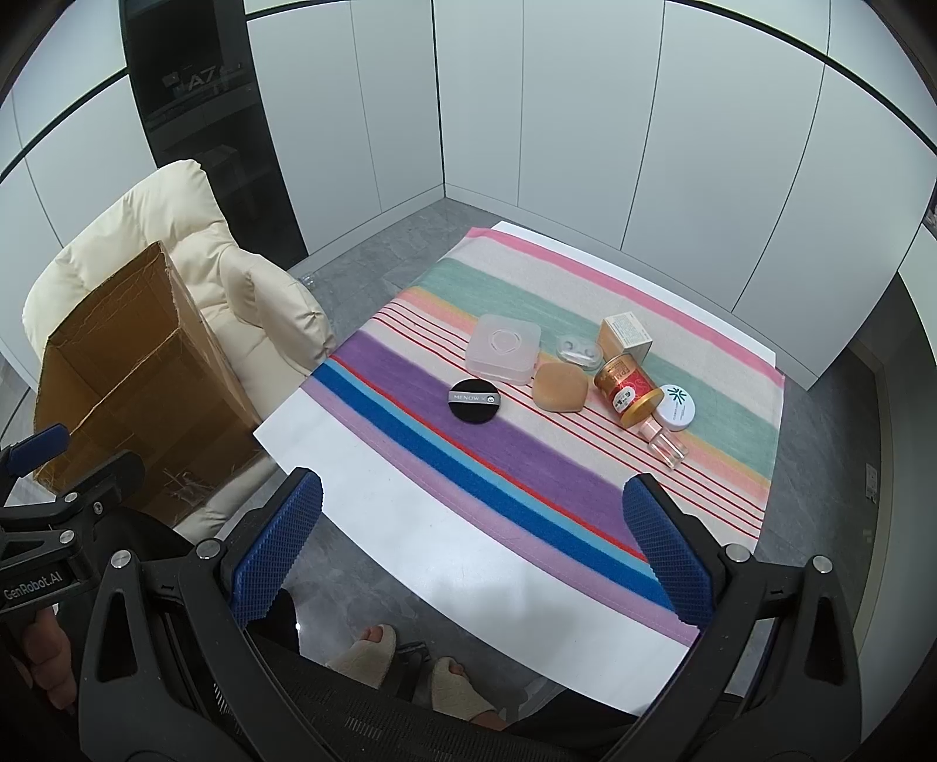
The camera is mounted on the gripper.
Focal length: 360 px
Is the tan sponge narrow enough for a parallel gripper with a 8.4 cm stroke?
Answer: yes
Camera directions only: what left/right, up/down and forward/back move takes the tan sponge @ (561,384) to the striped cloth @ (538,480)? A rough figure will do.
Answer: left 3 cm, down 9 cm, back 5 cm
